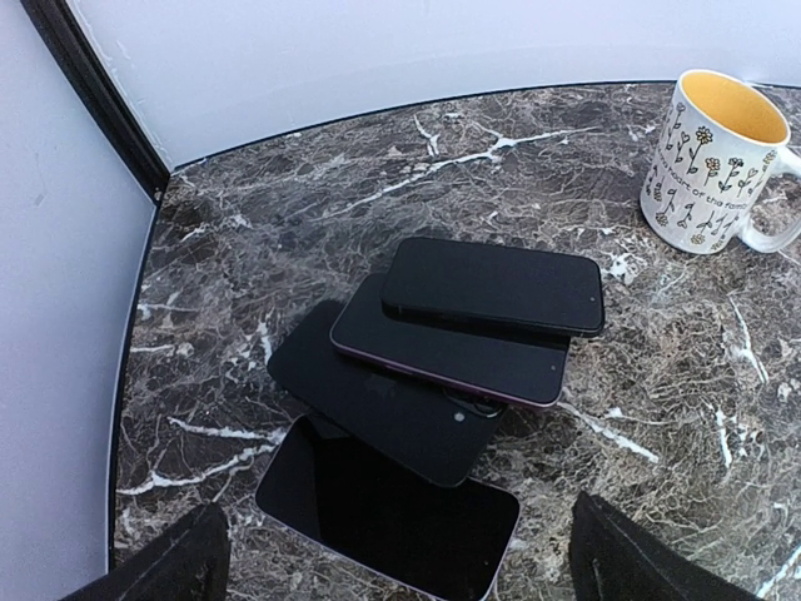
Input: Could you work out how far sideways the hand needs to shift to line up with the black phone at (434,539)?
Output: right by 2.1 centimeters
Input: Wrist camera view: which way, up or down, to aim the gripper at the black phone at (434,539)?
Output: down
Input: Current distance from fingertips to the mug?
Output: around 26.9 centimeters
Input: Estimate the distance from the camera to the black phone at (434,539).
Output: around 20.7 centimeters
